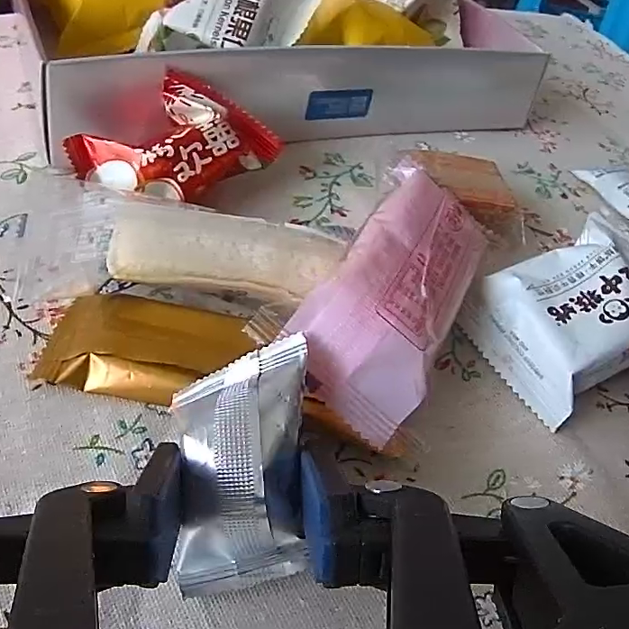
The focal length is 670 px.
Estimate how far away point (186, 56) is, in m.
0.241
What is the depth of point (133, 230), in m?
0.201
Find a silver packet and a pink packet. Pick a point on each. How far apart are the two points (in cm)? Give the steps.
Silver packet: at (238, 420), depth ≈ 12.7 cm
Pink packet: at (378, 322), depth ≈ 16.8 cm
Difference across the image ≈ 3.9 cm
Depth difference = 16.8 − 12.7 = 4.1 cm
Distance = √(difference across the image² + depth difference²) = √(3.9² + 4.1²) = 5.7 cm
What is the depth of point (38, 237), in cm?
23.0
